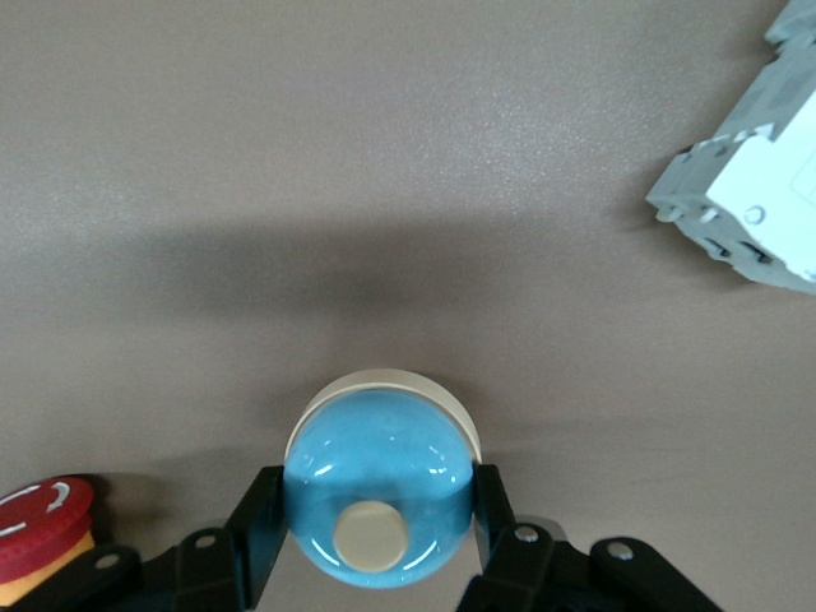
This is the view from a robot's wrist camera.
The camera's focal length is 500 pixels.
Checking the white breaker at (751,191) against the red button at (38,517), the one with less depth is the white breaker.
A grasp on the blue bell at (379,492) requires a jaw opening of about 2.1 inches.
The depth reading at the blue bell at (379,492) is 5.0 inches.
